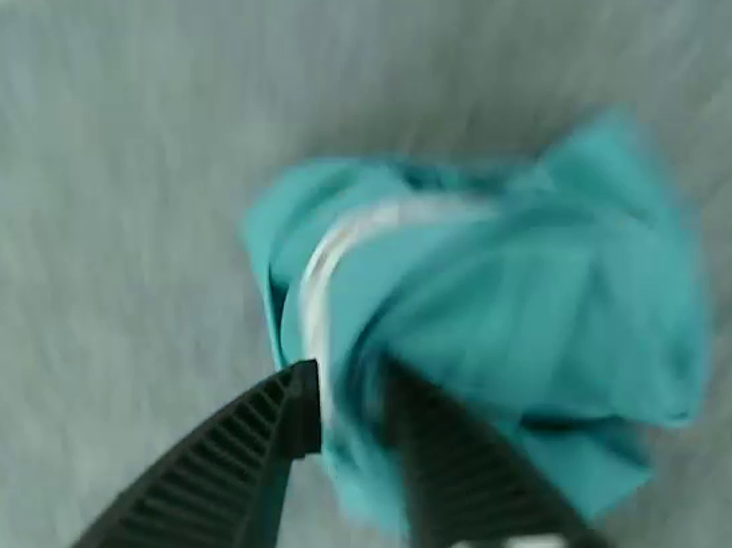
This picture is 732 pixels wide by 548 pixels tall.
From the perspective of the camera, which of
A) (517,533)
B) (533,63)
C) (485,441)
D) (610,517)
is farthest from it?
(533,63)

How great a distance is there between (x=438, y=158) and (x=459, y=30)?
0.058m

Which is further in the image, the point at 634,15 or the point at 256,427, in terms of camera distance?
the point at 634,15

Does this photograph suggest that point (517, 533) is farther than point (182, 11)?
No

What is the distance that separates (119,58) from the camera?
0.277 meters

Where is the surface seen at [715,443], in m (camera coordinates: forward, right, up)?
(0.237, 0.135, -0.066)

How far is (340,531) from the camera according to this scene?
247mm

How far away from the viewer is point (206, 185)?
26.7 cm

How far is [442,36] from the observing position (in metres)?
0.265

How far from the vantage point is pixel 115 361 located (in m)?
0.263

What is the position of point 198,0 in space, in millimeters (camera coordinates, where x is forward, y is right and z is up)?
(276, -76, 125)

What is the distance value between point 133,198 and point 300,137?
80 mm

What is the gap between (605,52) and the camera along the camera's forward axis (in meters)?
0.257

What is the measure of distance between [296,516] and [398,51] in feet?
0.667

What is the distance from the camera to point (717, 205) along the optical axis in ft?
0.803

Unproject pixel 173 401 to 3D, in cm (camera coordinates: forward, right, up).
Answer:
(25.9, -8.3, -5.5)

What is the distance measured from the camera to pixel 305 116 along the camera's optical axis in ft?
0.875

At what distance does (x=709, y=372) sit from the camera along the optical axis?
23.9 cm

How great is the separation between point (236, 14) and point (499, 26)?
11.7cm

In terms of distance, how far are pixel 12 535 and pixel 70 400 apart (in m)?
0.063

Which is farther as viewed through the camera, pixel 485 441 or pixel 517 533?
pixel 485 441

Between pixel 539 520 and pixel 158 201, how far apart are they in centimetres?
22.7

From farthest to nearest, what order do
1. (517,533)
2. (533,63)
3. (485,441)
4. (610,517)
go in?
(533,63) > (610,517) > (485,441) > (517,533)
